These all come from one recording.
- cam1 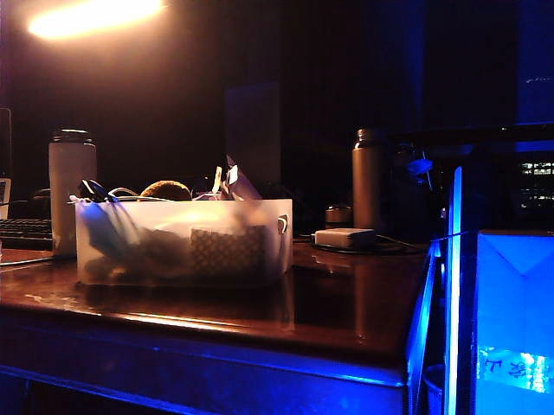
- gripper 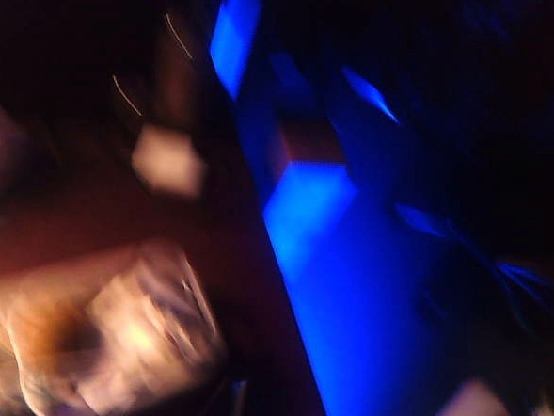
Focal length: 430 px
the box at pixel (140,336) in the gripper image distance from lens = 18 inches
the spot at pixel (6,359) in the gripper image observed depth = 17 inches
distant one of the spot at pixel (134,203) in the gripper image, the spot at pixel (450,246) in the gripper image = the spot at pixel (450,246) in the gripper image
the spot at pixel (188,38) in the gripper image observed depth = 24 inches
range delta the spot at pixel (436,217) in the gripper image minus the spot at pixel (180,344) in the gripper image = 57 inches
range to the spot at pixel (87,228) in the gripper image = 23 inches
